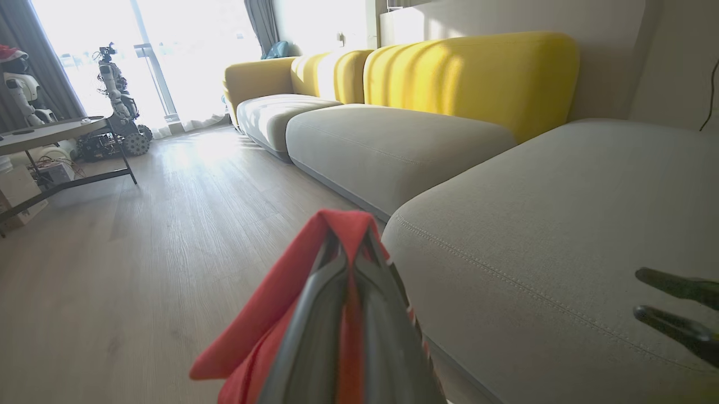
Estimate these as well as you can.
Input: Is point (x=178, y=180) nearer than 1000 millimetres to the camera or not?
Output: no
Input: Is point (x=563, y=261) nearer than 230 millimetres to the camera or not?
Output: no
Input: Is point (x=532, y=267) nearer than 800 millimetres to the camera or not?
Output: yes
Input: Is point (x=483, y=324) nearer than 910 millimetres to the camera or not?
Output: yes
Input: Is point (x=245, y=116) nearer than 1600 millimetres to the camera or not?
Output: no
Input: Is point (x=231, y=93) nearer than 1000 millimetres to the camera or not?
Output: no
